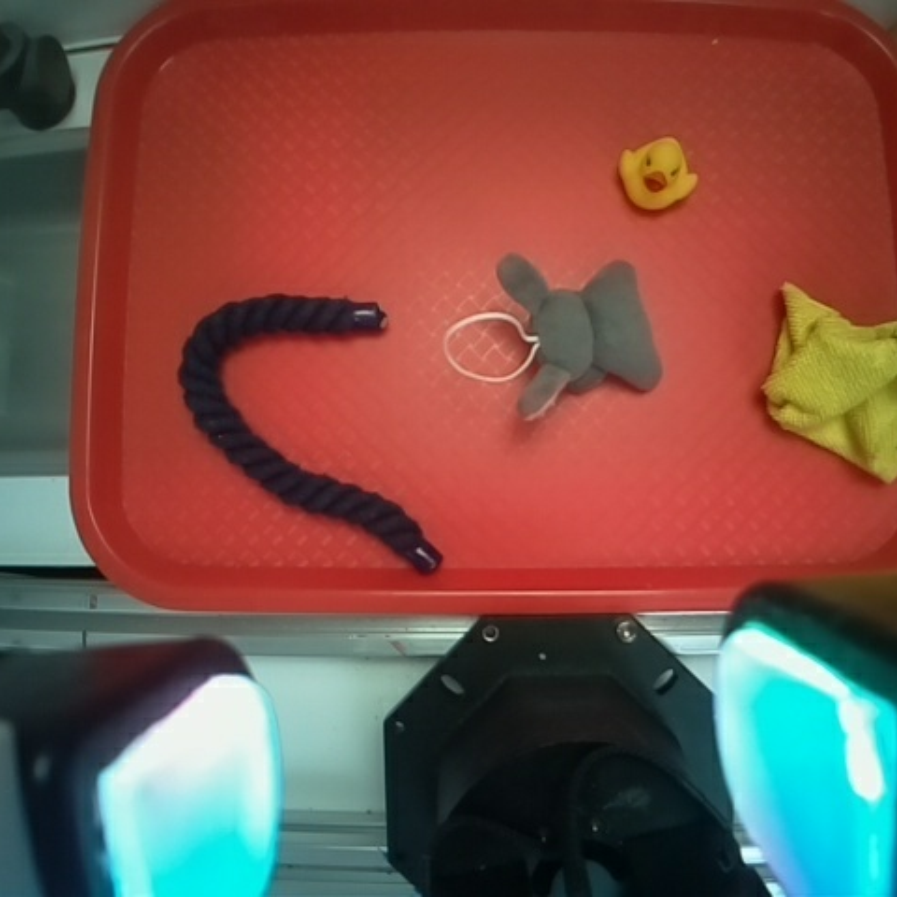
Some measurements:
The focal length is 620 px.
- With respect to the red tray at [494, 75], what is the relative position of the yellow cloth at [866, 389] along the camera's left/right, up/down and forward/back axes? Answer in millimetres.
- 170 mm to the right; 155 mm down; 18 mm back
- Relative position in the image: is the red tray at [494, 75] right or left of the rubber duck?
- Left
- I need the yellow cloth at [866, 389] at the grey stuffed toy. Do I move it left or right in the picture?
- Left
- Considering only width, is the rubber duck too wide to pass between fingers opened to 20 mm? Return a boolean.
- True
